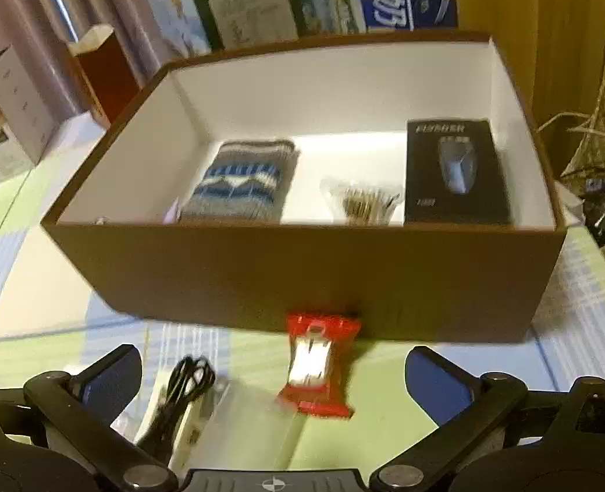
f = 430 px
- Tell me: point (35, 285) or point (167, 378), which is nearer the camera?
- Comparing point (35, 285) and point (167, 378), the smaller distance from the camera belongs to point (167, 378).
- How far would I have to move to get from point (299, 357) to point (246, 142) in a straight line?
- The actual distance between point (299, 357) and point (246, 142) is close to 26.6 cm.
- What depth does the camera see point (246, 142) at?
- The distance from the camera to point (246, 142) is 45.7 cm.
- What's the depth to point (597, 222)?
- Relative to the camera, point (597, 222) sits at a depth of 66.6 cm.
- So how far away from us is point (60, 297) in this picture?
- Looking through the camera, point (60, 297) is about 39.3 cm away.
- In terms of distance from the camera, does point (299, 357) exceed point (306, 142)?
- Nope.
